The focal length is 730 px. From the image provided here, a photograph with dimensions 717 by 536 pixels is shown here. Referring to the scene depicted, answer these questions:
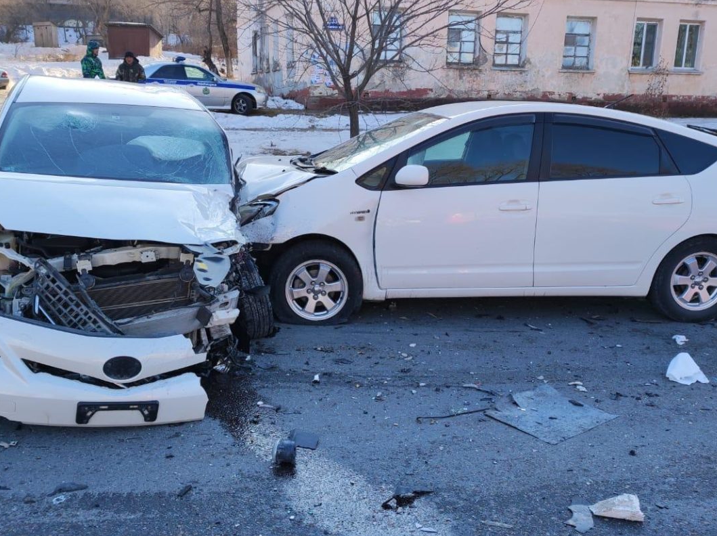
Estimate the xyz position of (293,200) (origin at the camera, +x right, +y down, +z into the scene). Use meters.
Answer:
(-0.51, -0.53, 5.74)

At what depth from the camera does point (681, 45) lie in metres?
26.0

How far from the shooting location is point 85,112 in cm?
579

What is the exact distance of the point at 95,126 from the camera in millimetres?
5646

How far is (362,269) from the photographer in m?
5.80

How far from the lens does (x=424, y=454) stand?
402 centimetres

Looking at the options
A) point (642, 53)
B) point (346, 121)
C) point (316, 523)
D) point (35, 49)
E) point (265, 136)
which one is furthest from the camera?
point (35, 49)

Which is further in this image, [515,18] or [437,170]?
[515,18]

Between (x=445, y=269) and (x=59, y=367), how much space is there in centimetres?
313

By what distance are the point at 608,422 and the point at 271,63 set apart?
25.3m

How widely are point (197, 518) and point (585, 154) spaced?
14.2ft

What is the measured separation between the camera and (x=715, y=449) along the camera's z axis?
4280 mm

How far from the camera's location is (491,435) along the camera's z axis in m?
4.30

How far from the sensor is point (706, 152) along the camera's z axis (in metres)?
6.26

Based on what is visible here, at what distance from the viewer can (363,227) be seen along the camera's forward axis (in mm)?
5709

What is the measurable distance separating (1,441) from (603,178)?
15.7 feet

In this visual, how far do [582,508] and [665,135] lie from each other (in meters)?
3.75

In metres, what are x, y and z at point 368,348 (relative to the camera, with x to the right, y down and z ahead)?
(0.07, 0.61, 5.49)

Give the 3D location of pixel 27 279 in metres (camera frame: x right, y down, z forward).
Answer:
(-1.90, 0.07, 4.11)

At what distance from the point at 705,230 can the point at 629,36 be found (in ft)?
69.7

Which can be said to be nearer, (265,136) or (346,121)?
(265,136)

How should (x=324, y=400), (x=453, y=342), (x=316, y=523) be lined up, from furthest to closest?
1. (x=453, y=342)
2. (x=324, y=400)
3. (x=316, y=523)

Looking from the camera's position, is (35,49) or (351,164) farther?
(35,49)
